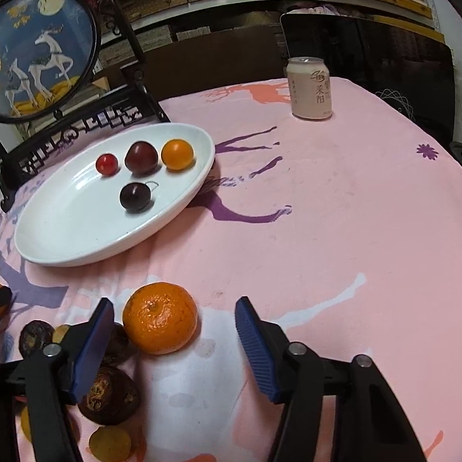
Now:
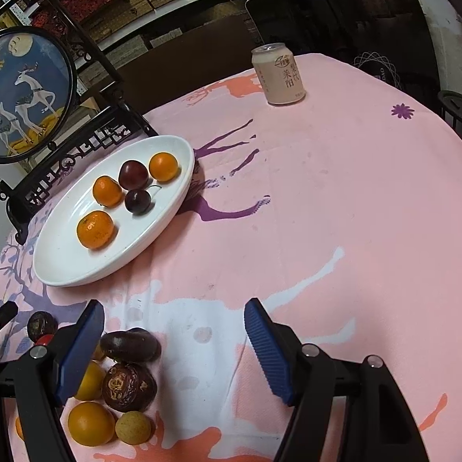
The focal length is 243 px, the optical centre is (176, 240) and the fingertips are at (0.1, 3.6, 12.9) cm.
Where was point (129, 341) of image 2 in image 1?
[114, 342]
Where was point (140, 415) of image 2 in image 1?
[119, 430]
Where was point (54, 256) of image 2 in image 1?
[39, 230]
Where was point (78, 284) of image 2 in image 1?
[62, 265]
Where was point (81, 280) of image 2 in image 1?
[66, 262]
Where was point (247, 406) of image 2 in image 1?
[248, 434]
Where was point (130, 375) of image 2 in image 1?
[113, 383]
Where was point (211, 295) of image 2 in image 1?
[218, 304]
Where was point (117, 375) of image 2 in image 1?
[98, 382]
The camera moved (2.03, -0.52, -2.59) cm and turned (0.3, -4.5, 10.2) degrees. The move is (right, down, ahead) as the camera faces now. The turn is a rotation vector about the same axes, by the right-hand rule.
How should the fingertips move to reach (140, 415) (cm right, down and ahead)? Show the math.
Same point in image 1: (119, 430)
Lens distortion: too large to triangulate
Estimated depth ≈ 12.8 cm
Right of the camera ≈ -2.3 cm
Down from the camera ≈ 11.5 cm
From the fingertips = (right, down, depth) - fingertips = (-2.3, 11.5, 12.8) - (0.1, 3.6, 12.9) = (-2.4, 7.9, -0.1) cm
Would closing now pinch that exact spot? no
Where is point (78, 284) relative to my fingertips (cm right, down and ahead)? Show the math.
Same point in image 1: (62, 265)
Lens distortion: large, but it has little effect on this depth
With the camera's turn undone = (62, 265) rotated by (-0.3, 4.5, -10.2) degrees = (90, 283)
Parallax in x = 90 - 78 = 12 px
Pixels from centre = 90 - 176 = -86 px
Depth = (focal length * move right - pixels from centre * move ahead) / parallax = (243 * 2.03 - (-86) * (-2.59)) / 12 = (493.29 - 222.74) / 12 = 270.55 / 12 = 22.5 cm
Right of the camera ≈ -9.7 cm
Down from the camera ≈ 4.3 cm
From the fingertips = (right, down, depth) - fingertips = (-9.7, 4.3, 22.5) - (0.1, 3.6, 12.9) = (-9.8, 0.7, 9.6) cm
Would closing now pinch that exact spot? no
